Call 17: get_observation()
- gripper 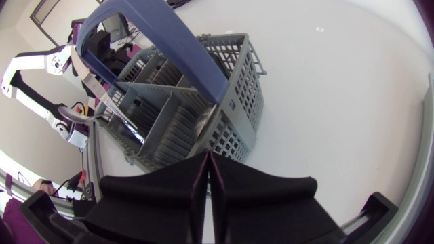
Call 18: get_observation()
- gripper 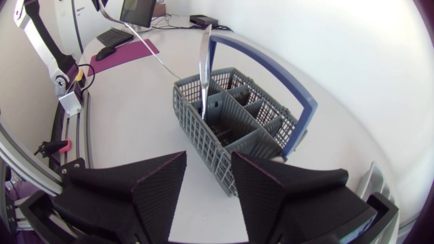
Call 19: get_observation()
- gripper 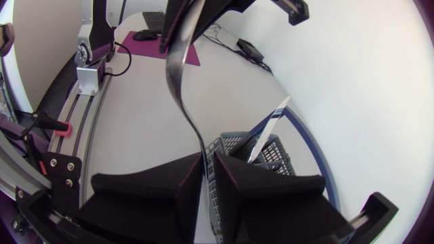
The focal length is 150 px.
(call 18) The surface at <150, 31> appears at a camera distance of 88.0 cm.
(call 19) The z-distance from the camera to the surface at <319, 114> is 65.4 cm.
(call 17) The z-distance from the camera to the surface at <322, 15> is 25.9 cm.
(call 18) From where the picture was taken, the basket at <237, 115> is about 27.0 cm away.
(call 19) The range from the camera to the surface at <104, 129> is 28.2 cm.
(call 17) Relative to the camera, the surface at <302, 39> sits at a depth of 25.1 cm.
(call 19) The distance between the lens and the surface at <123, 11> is 183.6 cm.
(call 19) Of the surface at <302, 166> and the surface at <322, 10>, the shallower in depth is the surface at <302, 166>.
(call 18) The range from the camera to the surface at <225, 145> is 31.0 cm.
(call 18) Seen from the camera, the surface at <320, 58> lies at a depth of 54.7 cm.
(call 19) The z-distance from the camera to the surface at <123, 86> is 38.4 cm.
